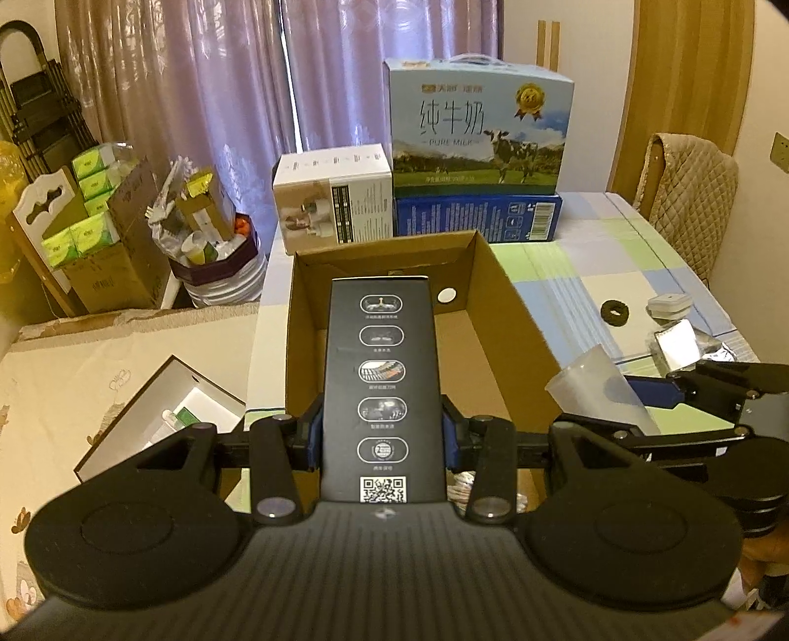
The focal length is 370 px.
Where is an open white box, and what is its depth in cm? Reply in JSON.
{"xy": [163, 414], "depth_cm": 65.8}
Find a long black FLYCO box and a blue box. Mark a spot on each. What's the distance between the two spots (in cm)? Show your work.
Long black FLYCO box: pixel (382, 365), depth ≈ 13.3 cm
Blue box: pixel (478, 214), depth ≈ 56.4 cm
Difference across the image ≈ 23.2 cm
Depth difference = 56.4 - 13.3 = 43.1 cm
Distance = sqrt(difference across the image^2 + depth difference^2) = sqrt(23.2^2 + 43.1^2) = 48.9 cm
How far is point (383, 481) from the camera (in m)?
0.110
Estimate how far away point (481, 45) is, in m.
1.122
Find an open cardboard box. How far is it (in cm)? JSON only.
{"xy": [513, 325], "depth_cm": 34.8}
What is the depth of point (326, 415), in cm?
12.2
